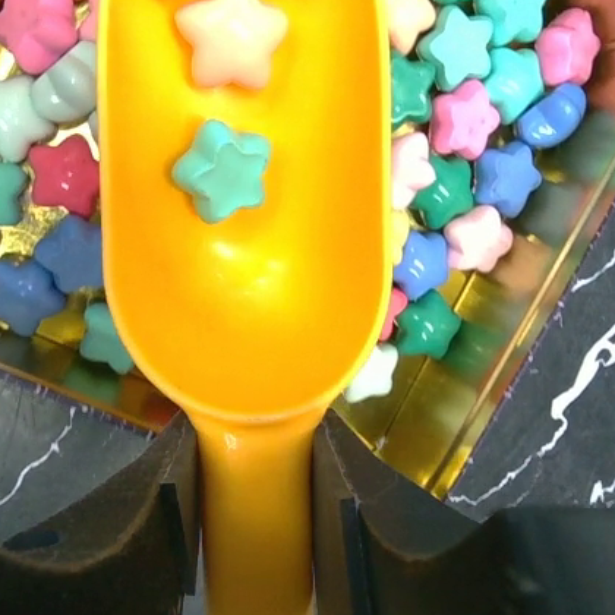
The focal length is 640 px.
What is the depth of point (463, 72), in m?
0.194
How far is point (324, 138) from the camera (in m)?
0.141
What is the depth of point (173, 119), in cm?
14.0
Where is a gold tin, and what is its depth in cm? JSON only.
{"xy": [422, 423], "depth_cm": 21.6}
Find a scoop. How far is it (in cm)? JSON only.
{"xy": [245, 296], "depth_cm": 14.8}
